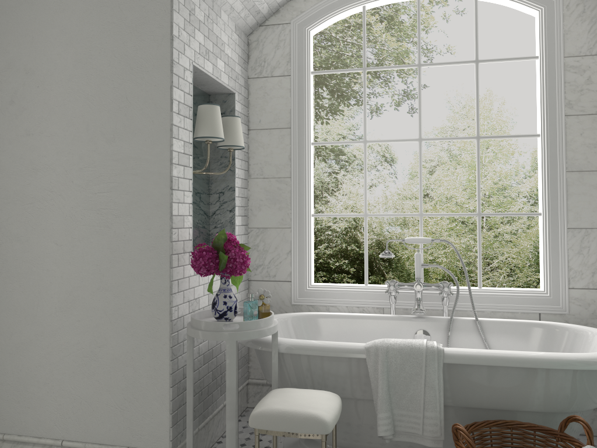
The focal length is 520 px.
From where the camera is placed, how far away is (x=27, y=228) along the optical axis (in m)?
2.84

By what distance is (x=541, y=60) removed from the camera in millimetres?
3391

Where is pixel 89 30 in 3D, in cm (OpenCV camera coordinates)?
(-113, -92, 278)

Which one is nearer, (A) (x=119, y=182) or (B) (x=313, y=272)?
(A) (x=119, y=182)

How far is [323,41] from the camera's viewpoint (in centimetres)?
896

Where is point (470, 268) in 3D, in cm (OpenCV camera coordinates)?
(276, 107, 831)

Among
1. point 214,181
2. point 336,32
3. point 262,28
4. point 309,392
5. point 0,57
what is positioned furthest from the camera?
point 336,32

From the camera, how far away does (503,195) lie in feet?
27.0

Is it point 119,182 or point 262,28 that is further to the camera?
point 262,28

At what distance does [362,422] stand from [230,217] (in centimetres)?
158

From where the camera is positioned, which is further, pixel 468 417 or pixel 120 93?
pixel 120 93

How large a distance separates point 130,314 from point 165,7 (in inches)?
63.0

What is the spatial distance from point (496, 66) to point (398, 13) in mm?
1837

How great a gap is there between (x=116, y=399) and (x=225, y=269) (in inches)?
36.2

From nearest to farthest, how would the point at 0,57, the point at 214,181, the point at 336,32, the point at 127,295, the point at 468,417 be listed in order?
1. the point at 468,417
2. the point at 127,295
3. the point at 0,57
4. the point at 214,181
5. the point at 336,32

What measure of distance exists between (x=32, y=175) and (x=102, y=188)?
17.3 inches

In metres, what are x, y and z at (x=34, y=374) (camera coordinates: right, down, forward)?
(-1.43, 0.93, 2.80)

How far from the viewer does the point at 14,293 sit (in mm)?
2844

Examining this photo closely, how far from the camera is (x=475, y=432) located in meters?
2.52

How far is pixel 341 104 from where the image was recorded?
8.85m

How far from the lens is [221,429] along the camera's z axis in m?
3.28

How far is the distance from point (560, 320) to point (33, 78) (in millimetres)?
3500

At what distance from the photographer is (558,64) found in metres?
3.37
